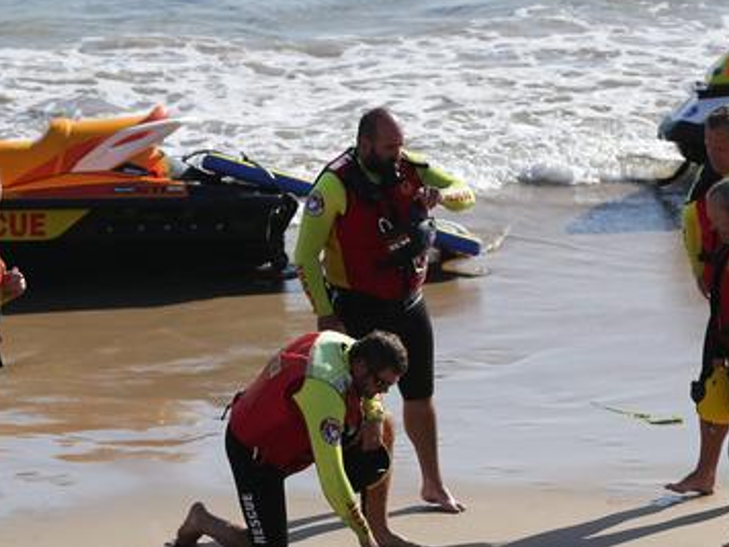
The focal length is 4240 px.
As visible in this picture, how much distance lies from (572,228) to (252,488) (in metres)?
10.7

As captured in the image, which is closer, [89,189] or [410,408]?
[410,408]

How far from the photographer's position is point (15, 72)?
30893 millimetres

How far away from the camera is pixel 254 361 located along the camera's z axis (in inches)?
769

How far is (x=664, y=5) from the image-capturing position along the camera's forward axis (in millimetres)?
35444

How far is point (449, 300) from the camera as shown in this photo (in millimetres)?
21339

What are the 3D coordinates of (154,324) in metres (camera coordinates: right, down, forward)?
(-1.03, 0.25, 20.89)

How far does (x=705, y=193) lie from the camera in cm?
1493

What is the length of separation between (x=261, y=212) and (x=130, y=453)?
5.65 metres

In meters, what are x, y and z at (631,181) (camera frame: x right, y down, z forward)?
(1.67, -0.57, 26.49)

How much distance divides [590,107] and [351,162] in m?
14.3

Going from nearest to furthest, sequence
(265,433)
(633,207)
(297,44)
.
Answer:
1. (265,433)
2. (633,207)
3. (297,44)

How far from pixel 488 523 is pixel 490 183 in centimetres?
1142

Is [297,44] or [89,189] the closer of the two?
[89,189]

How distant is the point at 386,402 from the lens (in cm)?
1788

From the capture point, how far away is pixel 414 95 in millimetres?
29975

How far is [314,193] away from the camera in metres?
15.1

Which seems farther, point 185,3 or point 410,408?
point 185,3

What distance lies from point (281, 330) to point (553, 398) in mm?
2977

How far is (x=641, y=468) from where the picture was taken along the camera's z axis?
1597cm

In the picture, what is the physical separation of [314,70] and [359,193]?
53.5 feet

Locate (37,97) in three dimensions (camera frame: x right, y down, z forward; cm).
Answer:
(-229, -123, 2972)

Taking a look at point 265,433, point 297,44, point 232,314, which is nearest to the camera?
point 265,433
